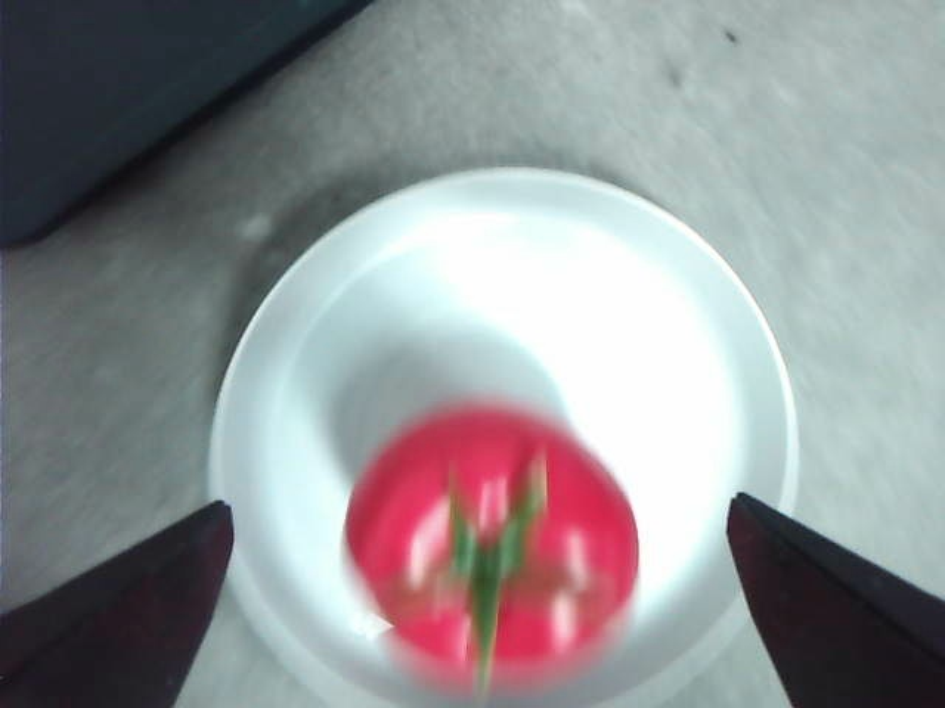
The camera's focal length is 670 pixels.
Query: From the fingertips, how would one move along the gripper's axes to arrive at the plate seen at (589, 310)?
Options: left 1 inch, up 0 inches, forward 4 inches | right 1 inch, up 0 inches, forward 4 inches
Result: right 1 inch, up 0 inches, forward 4 inches
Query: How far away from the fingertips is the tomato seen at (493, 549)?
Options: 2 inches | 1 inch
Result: 2 inches
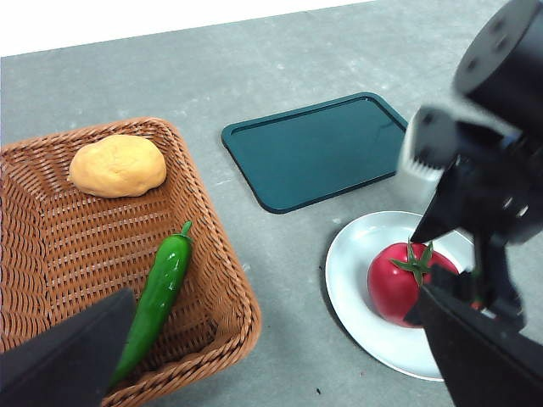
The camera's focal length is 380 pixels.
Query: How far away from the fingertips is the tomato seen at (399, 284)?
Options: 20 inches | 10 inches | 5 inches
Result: 10 inches
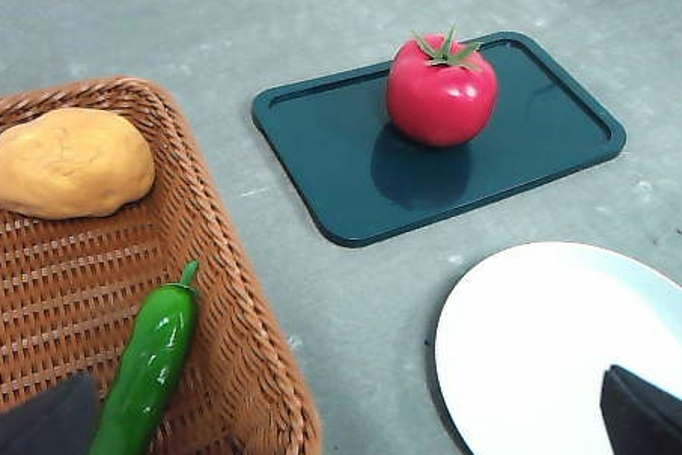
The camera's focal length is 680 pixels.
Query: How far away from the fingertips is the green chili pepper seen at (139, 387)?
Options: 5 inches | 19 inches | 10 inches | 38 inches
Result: 10 inches
